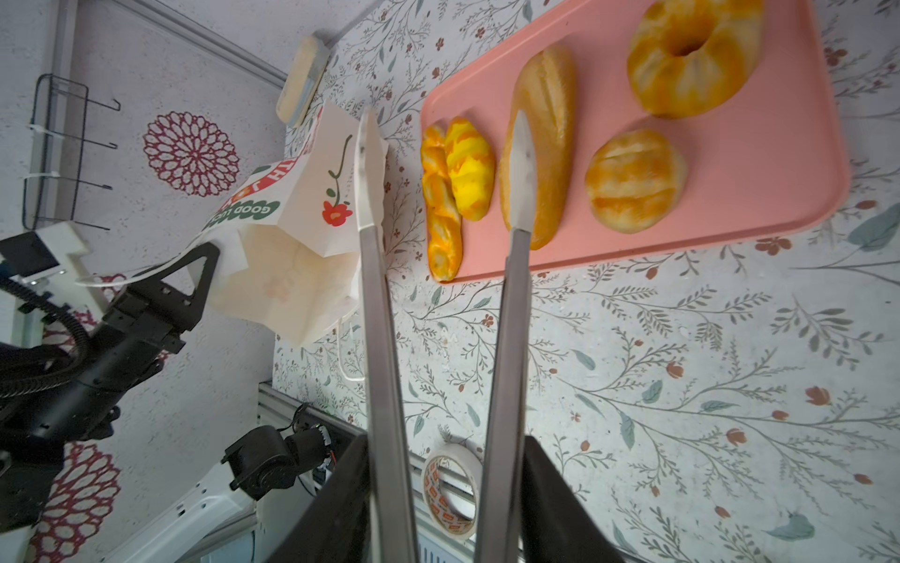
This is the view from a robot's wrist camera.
To pass between the round bun and the braided roll without going around either, which side of the round bun should the fingers skim past, left or right?

left

If both were identical tools, which would look larger to this wrist camera, the braided roll or the round bun?

the round bun

If you removed whichever of the round bun or the braided roll is further right in the image, which would remain?

the braided roll

